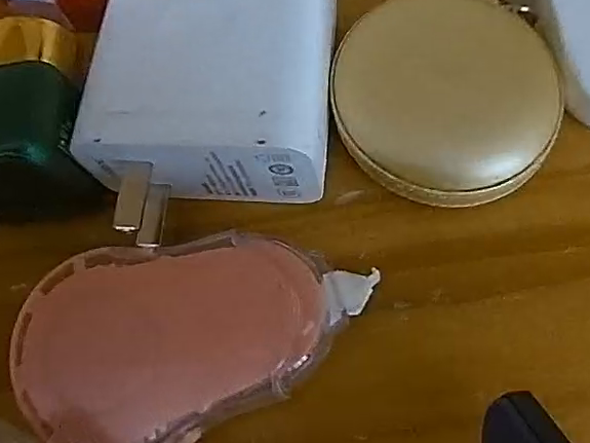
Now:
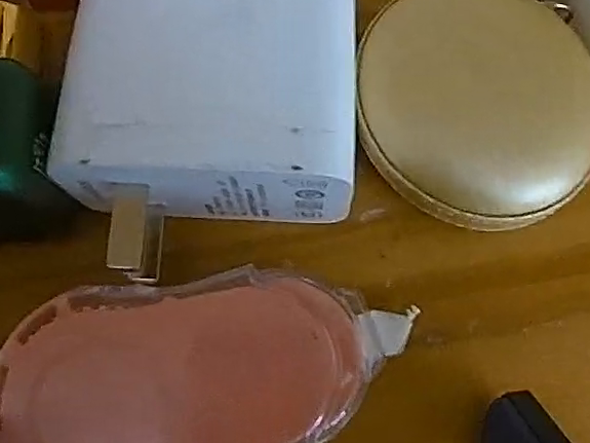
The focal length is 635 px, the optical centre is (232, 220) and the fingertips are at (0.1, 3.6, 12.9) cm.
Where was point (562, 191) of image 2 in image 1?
[515, 169]
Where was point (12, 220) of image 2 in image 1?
[48, 200]
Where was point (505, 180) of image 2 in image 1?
[461, 159]
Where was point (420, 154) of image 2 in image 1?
[383, 138]
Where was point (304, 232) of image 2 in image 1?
[286, 211]
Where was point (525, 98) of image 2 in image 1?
[483, 89]
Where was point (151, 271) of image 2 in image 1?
[155, 239]
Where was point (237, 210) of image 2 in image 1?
[229, 189]
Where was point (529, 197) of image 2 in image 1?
[483, 174]
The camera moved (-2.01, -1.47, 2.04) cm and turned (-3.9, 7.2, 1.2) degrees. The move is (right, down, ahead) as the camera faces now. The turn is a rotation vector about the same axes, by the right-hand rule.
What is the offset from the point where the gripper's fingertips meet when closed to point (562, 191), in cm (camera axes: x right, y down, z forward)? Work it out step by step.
Match in image 1: (515, 169)
Lens distortion: too large to triangulate
Depth by eye ~ 11.1 cm
Right of the camera ~ 6.4 cm
Down from the camera ~ -0.6 cm
Offset = (right, down, depth) - fingertips = (6.4, -0.6, 11.1) - (0.1, 3.6, 12.9) = (6.3, -4.2, -1.8) cm
Would the fingertips close on that exact spot? no
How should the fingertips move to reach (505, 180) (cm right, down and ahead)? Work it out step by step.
Match in image 1: (461, 159)
Lens distortion: large, but it mostly cancels out here
Without the rotation = (461, 159) rotated by (3.9, -7.2, -1.2) degrees = (374, 114)
Parallax in x = 374 - 505 = -131 px
Pixels from centre = 374 - 232 = 142 px
Depth = (focal length * move right - pixels from centre * move ahead) / parallax = (635 * (-2.01) - 142 * 2.04) / (-131) = (-1276.35 - 289.68) / (-131) = -1566.03 / (-131) = 12.0 cm
Right of the camera ~ 5.5 cm
Down from the camera ~ -0.8 cm
Offset = (right, down, depth) - fingertips = (5.5, -0.8, 12.0) - (0.1, 3.6, 12.9) = (5.4, -4.4, -0.9) cm
Would the fingertips close on that exact spot? no
